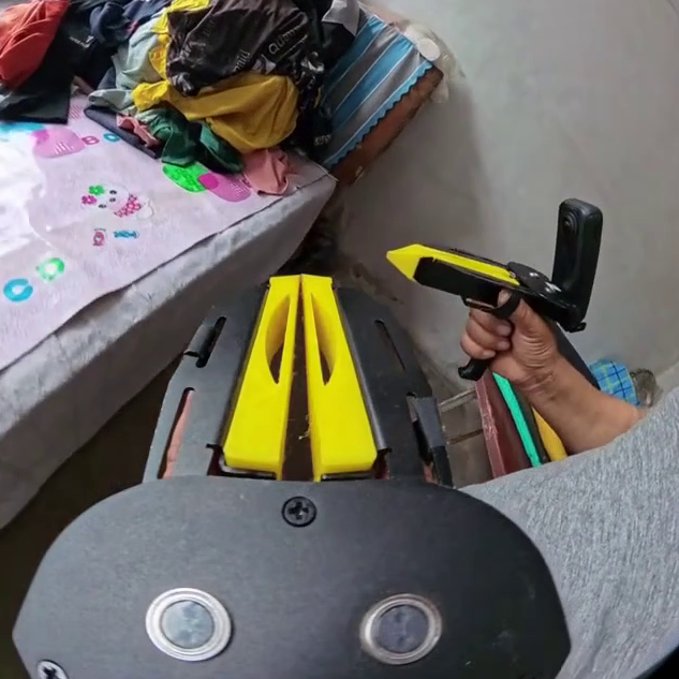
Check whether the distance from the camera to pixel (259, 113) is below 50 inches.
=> yep
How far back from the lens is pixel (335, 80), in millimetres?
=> approx. 747 millimetres
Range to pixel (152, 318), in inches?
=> approx. 12.7 inches
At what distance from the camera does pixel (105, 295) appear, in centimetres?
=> approx. 26.9 centimetres
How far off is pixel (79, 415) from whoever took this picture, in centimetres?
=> approx. 26.8 centimetres
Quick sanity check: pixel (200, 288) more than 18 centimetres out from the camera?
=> yep
